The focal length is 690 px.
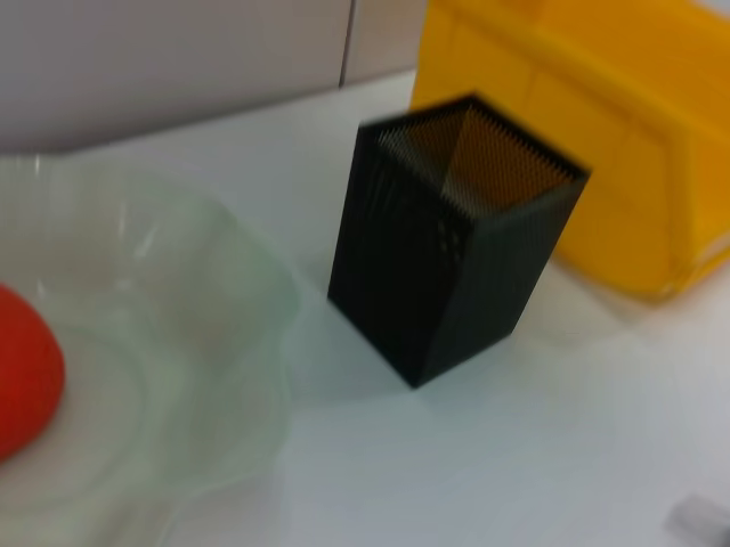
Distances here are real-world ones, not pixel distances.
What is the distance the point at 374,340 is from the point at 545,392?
89 millimetres

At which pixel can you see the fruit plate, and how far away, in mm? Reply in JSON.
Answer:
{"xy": [172, 377], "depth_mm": 312}

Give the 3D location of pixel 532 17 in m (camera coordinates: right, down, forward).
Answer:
(0.120, -0.179, 0.484)

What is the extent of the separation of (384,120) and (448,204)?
56 mm

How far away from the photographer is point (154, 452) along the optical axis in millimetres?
282

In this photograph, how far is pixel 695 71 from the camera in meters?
0.430

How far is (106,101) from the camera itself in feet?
1.374

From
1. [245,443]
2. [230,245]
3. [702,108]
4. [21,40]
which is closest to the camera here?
[245,443]

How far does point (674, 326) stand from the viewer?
393mm

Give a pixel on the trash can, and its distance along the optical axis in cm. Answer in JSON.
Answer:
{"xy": [593, 127], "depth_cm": 35.6}

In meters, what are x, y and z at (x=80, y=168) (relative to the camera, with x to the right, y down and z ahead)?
(-0.127, -0.050, 0.321)

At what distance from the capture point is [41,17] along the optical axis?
36.5 centimetres

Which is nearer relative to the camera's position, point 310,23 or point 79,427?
point 79,427

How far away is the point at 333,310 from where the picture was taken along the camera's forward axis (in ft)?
1.179

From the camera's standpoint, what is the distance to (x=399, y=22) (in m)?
0.522

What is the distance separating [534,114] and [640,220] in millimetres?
80

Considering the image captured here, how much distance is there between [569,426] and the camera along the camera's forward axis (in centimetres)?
33.3

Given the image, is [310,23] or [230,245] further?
[310,23]

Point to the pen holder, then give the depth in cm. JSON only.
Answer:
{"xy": [451, 256], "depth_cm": 27.3}

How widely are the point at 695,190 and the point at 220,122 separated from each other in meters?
0.290

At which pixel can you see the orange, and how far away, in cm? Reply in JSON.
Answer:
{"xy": [23, 369], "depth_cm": 25.0}
